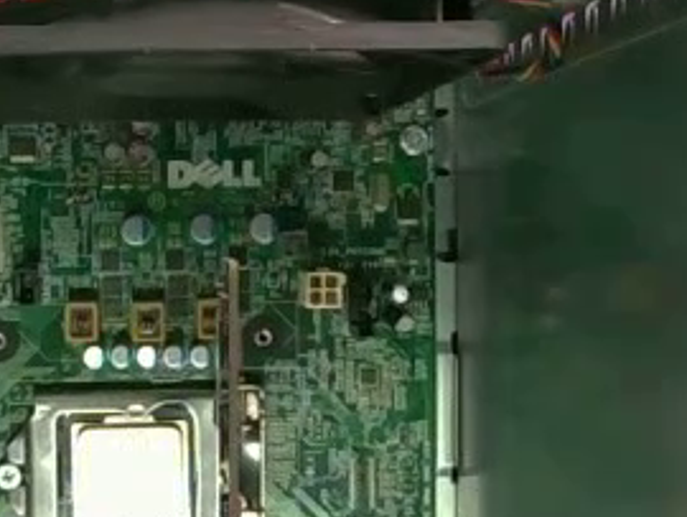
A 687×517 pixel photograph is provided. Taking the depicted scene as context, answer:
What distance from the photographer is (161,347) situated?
28.1 centimetres

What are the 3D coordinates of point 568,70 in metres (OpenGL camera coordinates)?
(0.047, 0.040, -0.228)

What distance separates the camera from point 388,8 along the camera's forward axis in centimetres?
14.9

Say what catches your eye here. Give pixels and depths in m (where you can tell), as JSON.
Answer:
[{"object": "square metal CPU", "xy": [123, 480], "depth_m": 0.275}, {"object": "ram", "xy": [237, 403]}]

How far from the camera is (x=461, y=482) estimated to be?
0.303 m

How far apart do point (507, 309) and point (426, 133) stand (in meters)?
0.059

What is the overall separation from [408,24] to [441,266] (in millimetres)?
165

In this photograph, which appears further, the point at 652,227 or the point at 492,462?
the point at 492,462

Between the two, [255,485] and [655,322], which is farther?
[255,485]

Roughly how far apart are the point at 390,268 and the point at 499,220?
3.8 cm

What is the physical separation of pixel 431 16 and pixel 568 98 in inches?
3.34

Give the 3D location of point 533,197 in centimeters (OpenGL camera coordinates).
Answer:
(4.3, 1.4, -24.8)

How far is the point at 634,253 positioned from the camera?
0.200 meters

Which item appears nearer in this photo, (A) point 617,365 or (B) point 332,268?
(A) point 617,365

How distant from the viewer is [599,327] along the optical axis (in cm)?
21.6

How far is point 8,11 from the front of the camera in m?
0.135

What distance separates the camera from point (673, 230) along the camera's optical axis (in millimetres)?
187

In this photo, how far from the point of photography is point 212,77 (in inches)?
7.42
